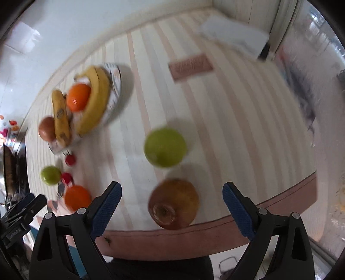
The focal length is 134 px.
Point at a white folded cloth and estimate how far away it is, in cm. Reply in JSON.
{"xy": [235, 41], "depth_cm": 17.7}
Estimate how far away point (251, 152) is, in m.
0.173
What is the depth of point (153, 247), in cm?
18.8
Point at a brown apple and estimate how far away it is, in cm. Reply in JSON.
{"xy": [174, 203], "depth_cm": 13.6}
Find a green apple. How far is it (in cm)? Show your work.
Position in the image: (165, 147)
Edges: (145, 156), (184, 139)
Span in the image = sqrt((184 - 145)**2 + (156 - 139)**2) = 43 px
Actual span ~ 5.1 cm
Distance from the camera = focal length * actual span / span in the image = 134 * 5.1 / 43 = 15.9 cm
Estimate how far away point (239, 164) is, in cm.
17.5
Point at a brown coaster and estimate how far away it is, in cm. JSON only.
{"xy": [191, 66], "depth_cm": 20.8}
